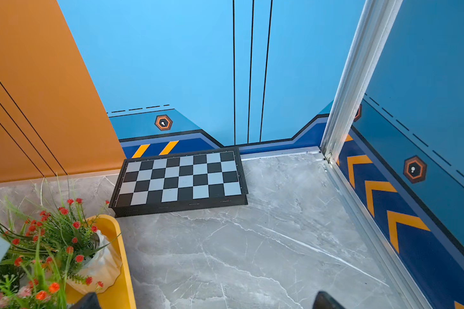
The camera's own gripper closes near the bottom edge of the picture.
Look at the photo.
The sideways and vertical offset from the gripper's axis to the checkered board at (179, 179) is 0.067 metres left and 0.142 metres down.
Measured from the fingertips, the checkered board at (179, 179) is 0.435 metres away.
